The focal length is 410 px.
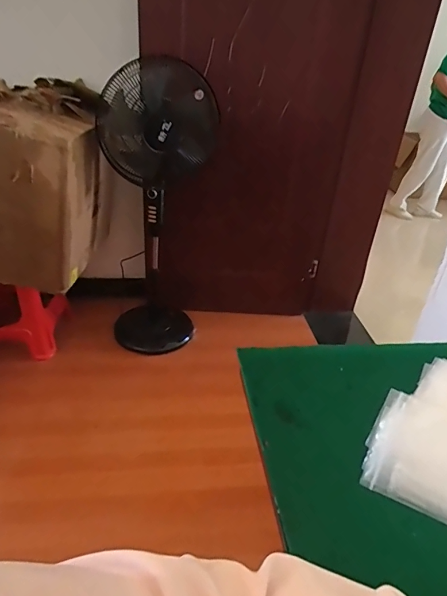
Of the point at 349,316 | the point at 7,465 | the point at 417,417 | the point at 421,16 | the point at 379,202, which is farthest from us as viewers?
the point at 349,316

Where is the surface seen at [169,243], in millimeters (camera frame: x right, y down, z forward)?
(-226, -228, 1742)

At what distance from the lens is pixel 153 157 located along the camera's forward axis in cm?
135.2

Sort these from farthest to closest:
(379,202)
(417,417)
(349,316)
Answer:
(349,316), (379,202), (417,417)

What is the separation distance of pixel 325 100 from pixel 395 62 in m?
0.27

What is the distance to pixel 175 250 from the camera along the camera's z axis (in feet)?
5.89

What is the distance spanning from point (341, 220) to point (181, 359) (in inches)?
36.91

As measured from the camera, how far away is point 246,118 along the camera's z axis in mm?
1556

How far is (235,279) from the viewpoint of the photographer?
1.92m

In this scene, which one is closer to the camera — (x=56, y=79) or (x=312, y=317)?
(x=56, y=79)

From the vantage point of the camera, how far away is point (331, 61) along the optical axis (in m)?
1.54

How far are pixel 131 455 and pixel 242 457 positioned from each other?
0.37m

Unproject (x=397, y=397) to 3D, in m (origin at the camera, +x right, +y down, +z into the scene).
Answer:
(0.222, 0.127, 0.530)

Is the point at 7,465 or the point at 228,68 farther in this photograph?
the point at 228,68

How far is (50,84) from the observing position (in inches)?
52.48

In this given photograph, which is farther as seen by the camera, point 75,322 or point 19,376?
point 75,322

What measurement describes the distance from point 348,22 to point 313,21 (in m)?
0.12

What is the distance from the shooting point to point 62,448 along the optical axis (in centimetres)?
137.0

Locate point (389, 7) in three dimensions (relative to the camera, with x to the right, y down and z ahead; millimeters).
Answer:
(571, -997, 1424)

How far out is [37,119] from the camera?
122.0cm

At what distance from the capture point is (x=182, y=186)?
5.065 ft

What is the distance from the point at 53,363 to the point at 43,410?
22.9 centimetres

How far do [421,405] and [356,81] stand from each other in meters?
1.44
